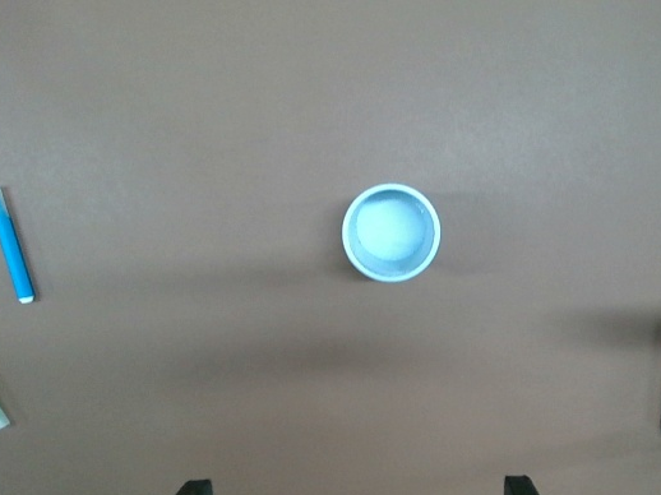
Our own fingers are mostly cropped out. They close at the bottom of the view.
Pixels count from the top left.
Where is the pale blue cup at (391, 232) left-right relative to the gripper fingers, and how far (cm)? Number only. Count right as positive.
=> +1.3
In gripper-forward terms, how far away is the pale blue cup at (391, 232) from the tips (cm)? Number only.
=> 39.2
